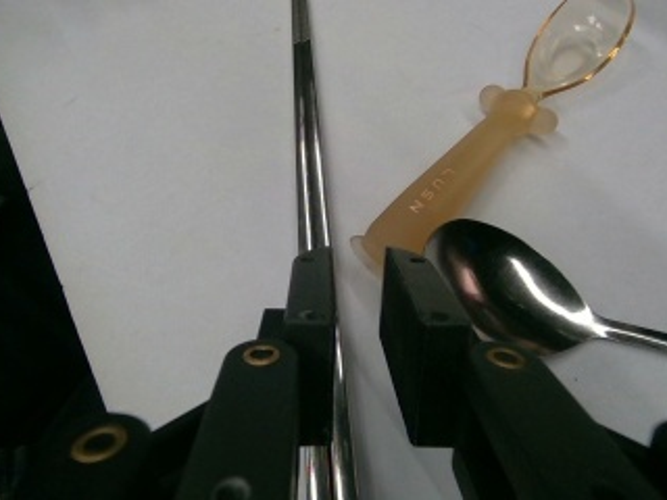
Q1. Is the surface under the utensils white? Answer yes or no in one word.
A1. Yes

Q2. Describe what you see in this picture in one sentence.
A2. A black two-fingered gripper reaches over a white surface holding a pair of metal chopsticks, a shiny metal spoon and a baby spoon with an amber handle and a clear bowl.

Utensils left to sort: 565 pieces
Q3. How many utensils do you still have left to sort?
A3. I have 565 pieces left to sort.

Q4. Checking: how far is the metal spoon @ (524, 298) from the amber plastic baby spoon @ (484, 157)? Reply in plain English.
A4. About 4.7 cm.

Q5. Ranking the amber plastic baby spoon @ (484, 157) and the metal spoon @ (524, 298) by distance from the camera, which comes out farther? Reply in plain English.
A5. The amber plastic baby spoon is further.

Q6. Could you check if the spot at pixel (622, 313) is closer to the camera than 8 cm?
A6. Nope.

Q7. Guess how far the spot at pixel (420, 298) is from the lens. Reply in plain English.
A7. It's 7.8 cm away.

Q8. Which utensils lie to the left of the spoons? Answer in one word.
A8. Chopsticks

